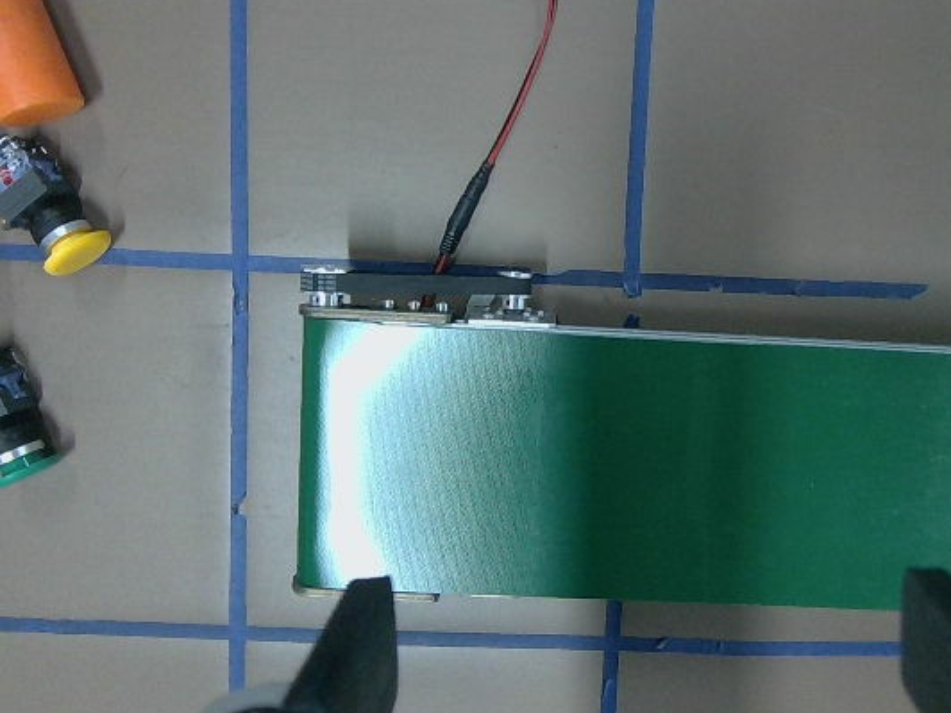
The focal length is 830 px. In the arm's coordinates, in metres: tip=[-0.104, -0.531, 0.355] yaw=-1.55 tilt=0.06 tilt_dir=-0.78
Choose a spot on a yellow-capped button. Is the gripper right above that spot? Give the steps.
Yellow-capped button: at (77, 251)
Spot straight below the gripper: (579, 365)
Gap right in the picture ≈ -0.284 m
Gap up in the picture ≈ 0.067 m
Picture right, in the arm's axes = (cos(yaw), sin(yaw)) = (cos(-1.55), sin(-1.55)) = (0.021, -1.000)
Picture up, in the arm's axes = (-sin(yaw), cos(yaw)) = (1.000, 0.021)
Move = gap right * picture right + gap up * picture up = -0.284 * (0.021, -1.000) + 0.067 * (1.000, 0.021) = (0.061, 0.285) m
Goal = tip + move = (-0.104, -0.531) + (0.061, 0.285) = (-0.043, -0.246) m
Length of the move = sqrt(0.061^2 + 0.285^2) = 0.291 m
Lined up (within 0.02 m)? 0.291 >= 0.02, so no
